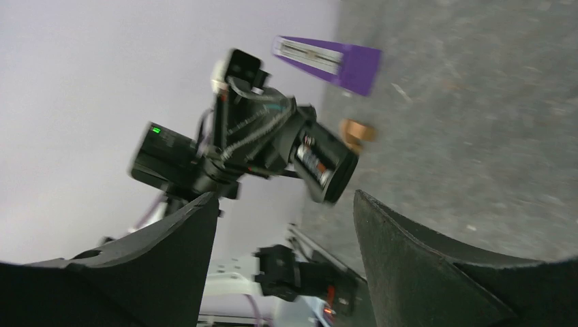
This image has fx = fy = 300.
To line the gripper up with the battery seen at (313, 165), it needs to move 0.7 inches to the right.
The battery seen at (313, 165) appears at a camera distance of 7.4 inches.
